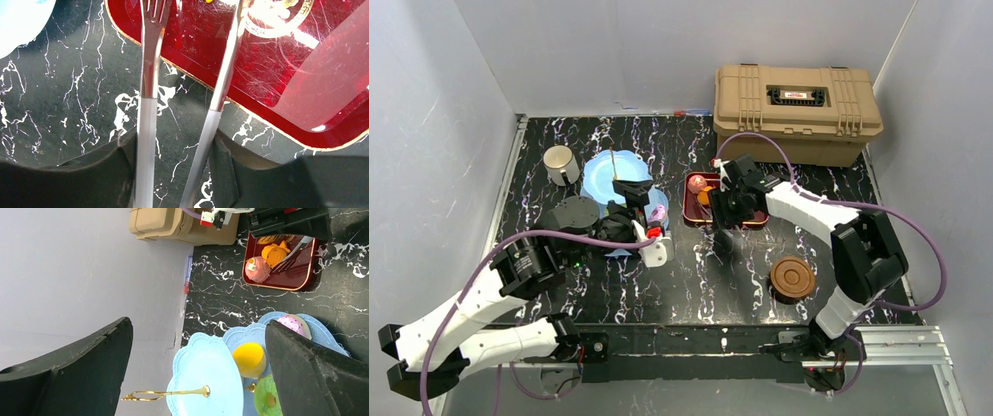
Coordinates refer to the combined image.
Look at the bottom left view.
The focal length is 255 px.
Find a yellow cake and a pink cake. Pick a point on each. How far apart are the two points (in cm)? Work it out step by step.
Yellow cake: at (249, 358), depth ≈ 37.3 cm
Pink cake: at (257, 268), depth ≈ 52.8 cm
Offset in the image plane ≈ 15.2 cm
Depth offset = 52.8 - 37.3 = 15.5 cm
Straight-line distance = √(offset in the image plane² + depth offset²) = √(15.2² + 15.5²) = 21.7 cm
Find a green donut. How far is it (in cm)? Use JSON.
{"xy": [269, 400], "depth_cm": 34.7}
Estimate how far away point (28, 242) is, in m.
0.597
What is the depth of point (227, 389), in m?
0.308
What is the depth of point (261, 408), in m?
0.346
